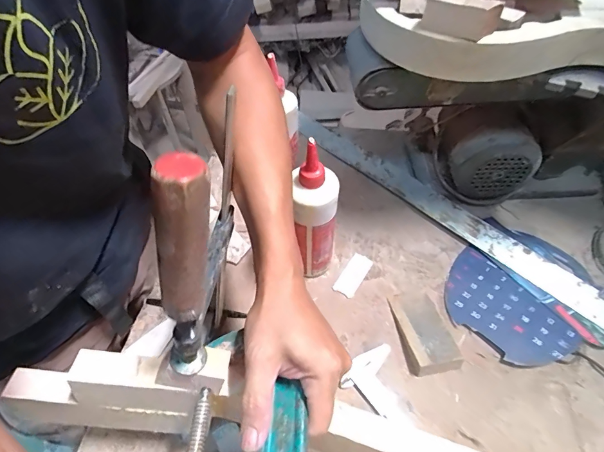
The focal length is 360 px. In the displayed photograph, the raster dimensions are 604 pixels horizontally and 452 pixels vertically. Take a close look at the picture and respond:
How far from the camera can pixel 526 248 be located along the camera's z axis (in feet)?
1.837

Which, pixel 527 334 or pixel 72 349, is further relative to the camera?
pixel 527 334

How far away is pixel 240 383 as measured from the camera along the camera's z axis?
1.031 feet

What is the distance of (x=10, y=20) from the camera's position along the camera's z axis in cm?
16.9

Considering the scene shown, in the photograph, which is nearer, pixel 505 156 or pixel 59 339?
pixel 59 339

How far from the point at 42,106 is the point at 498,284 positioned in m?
0.575

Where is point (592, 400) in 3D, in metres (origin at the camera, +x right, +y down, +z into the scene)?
(0.350, 0.212, 0.445)

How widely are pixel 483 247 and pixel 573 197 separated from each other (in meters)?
0.214

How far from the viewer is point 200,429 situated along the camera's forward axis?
11.03 inches

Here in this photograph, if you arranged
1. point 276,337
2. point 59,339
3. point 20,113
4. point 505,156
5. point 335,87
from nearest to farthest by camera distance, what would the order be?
point 20,113 < point 276,337 < point 59,339 < point 505,156 < point 335,87

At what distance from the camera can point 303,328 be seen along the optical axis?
11.14 inches

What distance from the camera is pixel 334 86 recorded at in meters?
1.545

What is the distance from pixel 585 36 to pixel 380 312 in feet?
1.272

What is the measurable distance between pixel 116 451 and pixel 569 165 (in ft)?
2.616

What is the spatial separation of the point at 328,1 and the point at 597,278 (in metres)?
1.266

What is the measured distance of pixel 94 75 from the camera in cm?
23.5

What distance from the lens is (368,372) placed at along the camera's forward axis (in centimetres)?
46.3

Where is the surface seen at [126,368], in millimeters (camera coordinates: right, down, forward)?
(-153, 125, 307)

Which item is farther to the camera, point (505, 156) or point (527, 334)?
point (505, 156)

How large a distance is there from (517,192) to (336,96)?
1.045m

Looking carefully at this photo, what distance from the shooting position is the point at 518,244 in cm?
56.2

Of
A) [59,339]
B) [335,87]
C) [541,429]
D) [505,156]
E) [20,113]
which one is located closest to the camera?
[20,113]

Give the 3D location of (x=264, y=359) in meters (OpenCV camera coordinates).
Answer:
(-0.029, 0.100, 0.266)
